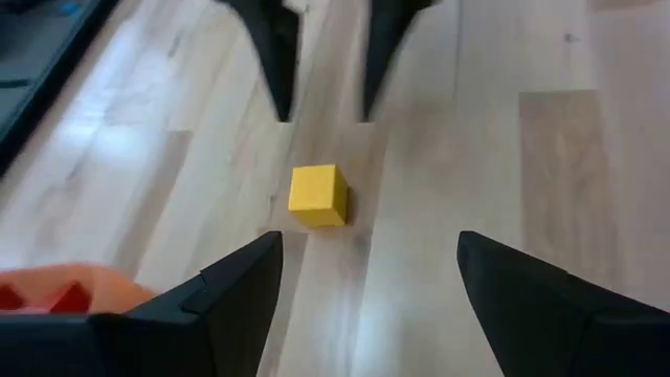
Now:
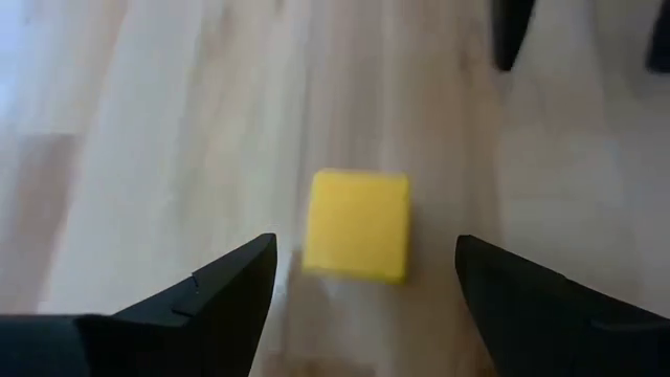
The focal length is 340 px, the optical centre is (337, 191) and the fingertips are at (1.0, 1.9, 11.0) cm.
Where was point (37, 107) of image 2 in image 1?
[177, 118]
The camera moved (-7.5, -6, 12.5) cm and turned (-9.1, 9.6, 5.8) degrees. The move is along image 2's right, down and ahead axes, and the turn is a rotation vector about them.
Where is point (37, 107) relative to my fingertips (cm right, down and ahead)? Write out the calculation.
Same point in image 1: (177, 118)
Lens distortion: small
Without the rotation = (177, 118) rotated by (9.1, -9.6, -5.8) degrees = (80, 70)
Disparity in x = 80 − 37 = 43 px
Pixels from centre = 80 − 337 = -257 px
Depth = (focal length × move right − pixels from centre × move ahead) / disparity = (340 × (-7.5) − (-257) × 12.5) / 43 = (-2550 − (-3212.5)) / 43 = 662.5 / 43 = 15.4 cm
Right of the camera ≈ -13.8 cm
Down from the camera ≈ -3.9 cm
From the fingertips = (right, down, depth) − fingertips = (-13.8, -3.9, 15.4) − (1.0, 1.9, 11.0) = (-14.8, -5.8, 4.4) cm
Is that point where the fingertips would close? no
